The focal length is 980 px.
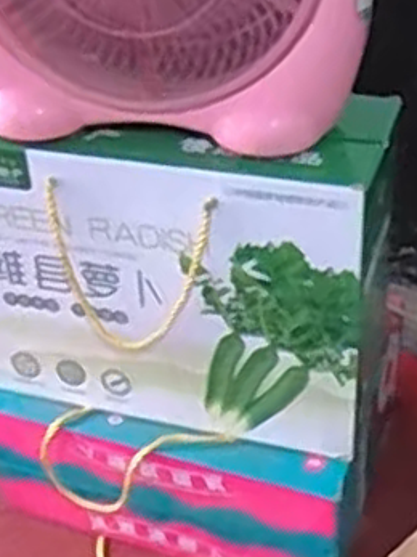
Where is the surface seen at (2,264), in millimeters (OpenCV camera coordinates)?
(-174, -13, 836)

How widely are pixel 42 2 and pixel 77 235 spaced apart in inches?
7.12

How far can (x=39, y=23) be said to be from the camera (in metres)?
0.721

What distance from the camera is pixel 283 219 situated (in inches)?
28.08

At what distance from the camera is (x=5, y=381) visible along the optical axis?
2.999ft

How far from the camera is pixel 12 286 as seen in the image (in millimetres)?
848

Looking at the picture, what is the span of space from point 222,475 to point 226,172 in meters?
0.278

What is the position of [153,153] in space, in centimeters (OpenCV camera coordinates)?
(-4.3, -9.7, 75.3)

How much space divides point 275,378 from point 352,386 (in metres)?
0.062

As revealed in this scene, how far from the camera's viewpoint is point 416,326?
115.0 centimetres

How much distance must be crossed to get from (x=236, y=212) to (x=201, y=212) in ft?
0.086

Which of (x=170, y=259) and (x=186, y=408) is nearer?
(x=170, y=259)

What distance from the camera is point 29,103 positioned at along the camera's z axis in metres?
0.751

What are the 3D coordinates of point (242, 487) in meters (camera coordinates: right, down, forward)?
(0.029, 0.174, 0.842)

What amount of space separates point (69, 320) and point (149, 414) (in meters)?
0.112

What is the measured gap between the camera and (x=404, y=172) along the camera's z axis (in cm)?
107.6

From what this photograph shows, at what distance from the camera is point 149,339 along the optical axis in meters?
0.825

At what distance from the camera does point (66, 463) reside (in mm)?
900

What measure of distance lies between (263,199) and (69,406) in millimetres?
312
